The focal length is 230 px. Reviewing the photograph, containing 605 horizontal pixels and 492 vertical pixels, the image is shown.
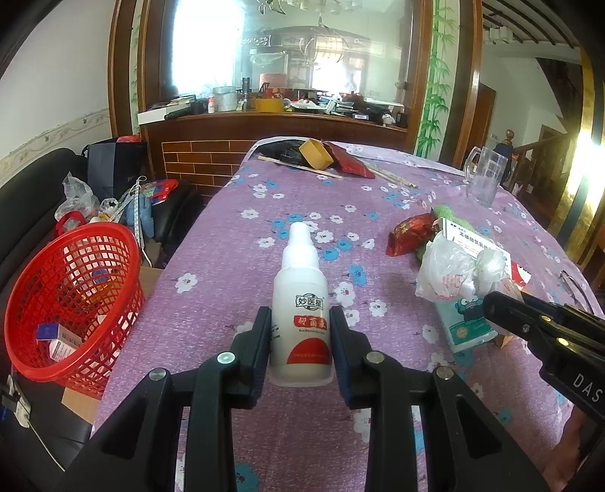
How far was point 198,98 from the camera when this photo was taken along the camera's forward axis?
30.97 inches

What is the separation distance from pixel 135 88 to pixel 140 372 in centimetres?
141.1

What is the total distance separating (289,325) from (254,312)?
3.69 inches

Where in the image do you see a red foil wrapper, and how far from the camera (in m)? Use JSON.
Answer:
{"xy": [410, 235], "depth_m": 0.250}

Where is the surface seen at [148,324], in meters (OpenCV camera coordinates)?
(-0.129, 0.060, 0.159)

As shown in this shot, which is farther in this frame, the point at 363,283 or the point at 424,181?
the point at 424,181

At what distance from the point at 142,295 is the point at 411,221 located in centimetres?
31.2

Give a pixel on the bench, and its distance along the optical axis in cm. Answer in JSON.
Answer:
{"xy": [227, 303], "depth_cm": 19.1}

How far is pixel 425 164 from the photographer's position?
616 millimetres

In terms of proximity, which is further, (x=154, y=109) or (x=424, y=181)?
(x=154, y=109)

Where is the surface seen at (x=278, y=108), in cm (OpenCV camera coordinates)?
(-8.3, -53.2, 73.4)

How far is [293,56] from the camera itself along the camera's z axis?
72.0 cm

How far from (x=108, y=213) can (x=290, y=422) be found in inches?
36.50

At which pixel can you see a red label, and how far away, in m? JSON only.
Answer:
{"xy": [310, 323], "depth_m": 0.101}

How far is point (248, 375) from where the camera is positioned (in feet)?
0.235

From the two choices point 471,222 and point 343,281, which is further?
point 471,222

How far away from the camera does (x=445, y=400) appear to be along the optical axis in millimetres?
50

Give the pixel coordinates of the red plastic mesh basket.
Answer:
(72, 299)

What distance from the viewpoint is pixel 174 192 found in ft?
2.683

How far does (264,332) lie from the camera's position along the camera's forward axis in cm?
9.7

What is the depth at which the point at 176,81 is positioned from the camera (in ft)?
2.723
